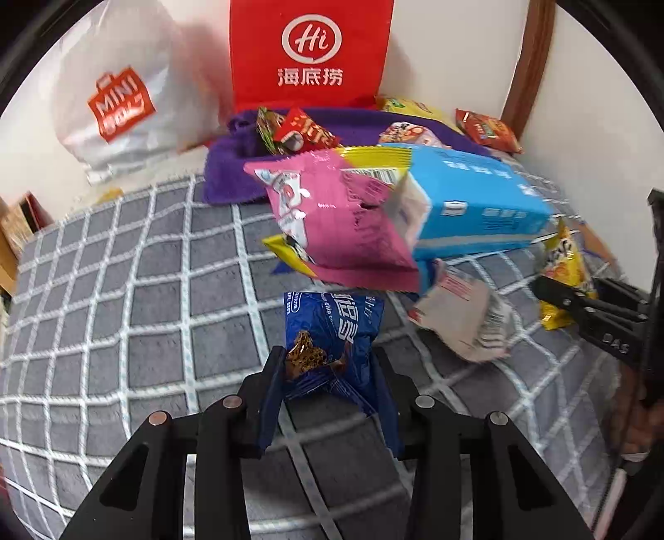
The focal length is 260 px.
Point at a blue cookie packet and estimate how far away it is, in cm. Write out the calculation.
Location: (342, 325)
Edge pixels: (328, 391), (334, 293)
Size in the image = √((334 - 328)² + (391 - 293)²) = 98 px
Actual size ≈ 4.5 cm
Distance from the camera = focal length · actual size / size in the image = 260 · 4.5 / 98 = 11.9 cm
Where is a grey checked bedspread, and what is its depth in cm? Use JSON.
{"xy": [148, 302], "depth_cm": 13.5}
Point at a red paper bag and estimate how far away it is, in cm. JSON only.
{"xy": [286, 70], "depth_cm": 26.0}
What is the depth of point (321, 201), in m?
0.12
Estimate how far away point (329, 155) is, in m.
0.14
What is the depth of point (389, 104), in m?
0.35
